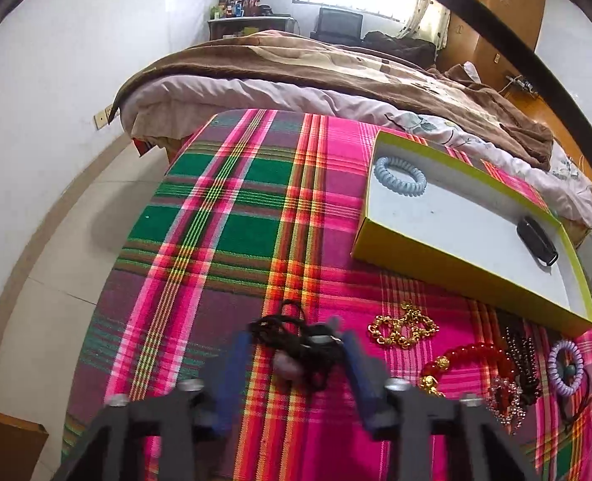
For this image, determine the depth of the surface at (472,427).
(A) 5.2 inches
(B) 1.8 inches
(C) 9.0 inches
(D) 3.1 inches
B
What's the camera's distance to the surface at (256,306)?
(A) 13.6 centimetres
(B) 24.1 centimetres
A
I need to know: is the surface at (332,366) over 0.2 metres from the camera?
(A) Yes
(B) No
B
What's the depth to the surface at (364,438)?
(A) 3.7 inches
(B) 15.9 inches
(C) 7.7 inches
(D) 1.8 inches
A
